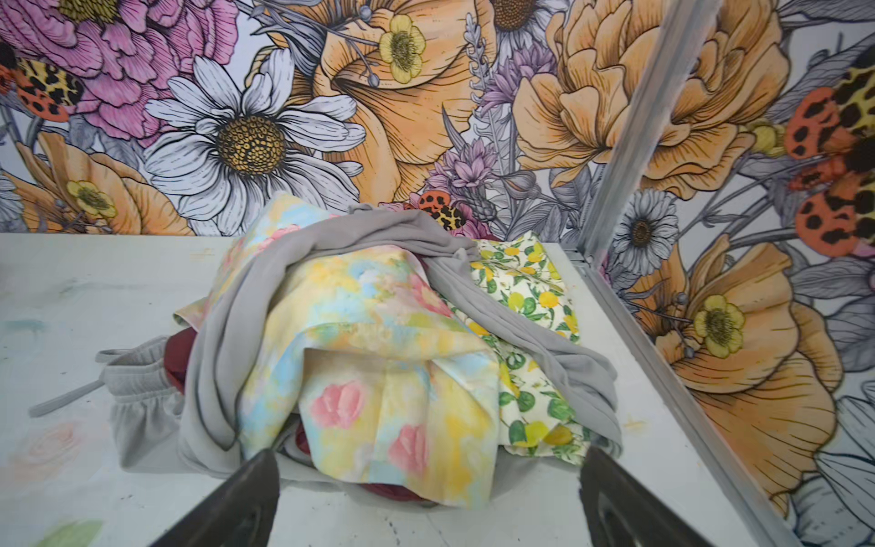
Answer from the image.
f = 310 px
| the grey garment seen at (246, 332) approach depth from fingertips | 11 centimetres |
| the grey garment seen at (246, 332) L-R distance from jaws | left by 12 centimetres |
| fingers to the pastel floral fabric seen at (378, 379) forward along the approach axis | 10 centimetres |
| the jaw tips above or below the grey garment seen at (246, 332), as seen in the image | below |
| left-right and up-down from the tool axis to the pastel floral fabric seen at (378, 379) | left by 3 centimetres, down by 6 centimetres |
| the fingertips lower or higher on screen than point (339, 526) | higher |
